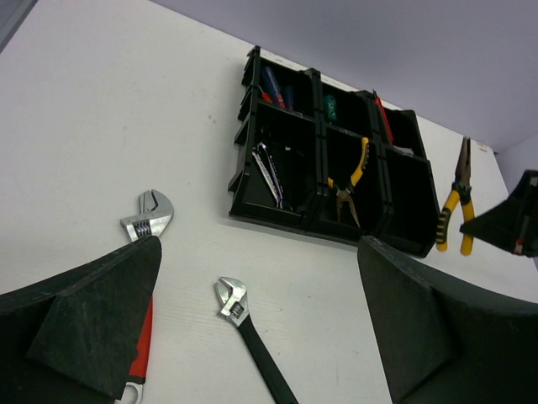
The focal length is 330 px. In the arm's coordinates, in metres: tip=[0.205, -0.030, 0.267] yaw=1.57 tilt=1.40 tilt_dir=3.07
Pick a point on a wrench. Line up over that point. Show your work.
Wrench: pixel (230, 289)
Going straight down, the gripper lands at: (170, 329)
Error right in the image ≈ 0.070 m
Error up in the image ≈ 0.053 m
Image right, in the arm's axes = (cos(yaw), sin(yaw)) = (cos(1.57), sin(1.57)) = (0.001, 1.000)
Image up, in the arm's axes = (-sin(yaw), cos(yaw)) = (-1.000, 0.001)
Move = error right · image right + error up · image up = 0.070 · (0.001, 1.000) + 0.053 · (-1.000, 0.001) = (-0.053, 0.070) m
Goal = tip + move = (0.205, -0.030) + (-0.053, 0.070) = (0.152, 0.040) m
Length of the move = √((-0.053)² + 0.070²) = 0.088 m
Lined up before moving (within 0.02 m)? 0.088 ≥ 0.02, so no
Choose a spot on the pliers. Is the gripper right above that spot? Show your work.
Pliers: pixel (460, 194)
Going straight down, the gripper lands at: (170, 329)
Error right in the image ≈ 0.334 m
Error up in the image ≈ 0.168 m
Image right, in the arm's axes = (cos(yaw), sin(yaw)) = (cos(1.57), sin(1.57)) = (0.001, 1.000)
Image up, in the arm's axes = (-sin(yaw), cos(yaw)) = (-1.000, 0.001)
Move = error right · image right + error up · image up = 0.334 · (0.001, 1.000) + 0.168 · (-1.000, 0.001) = (-0.168, 0.334) m
Goal = tip + move = (0.205, -0.030) + (-0.168, 0.334) = (0.037, 0.304) m
Length of the move = √((-0.168)² + 0.334²) = 0.374 m
Lined up (within 0.02 m)? 0.374 ≥ 0.02, so no
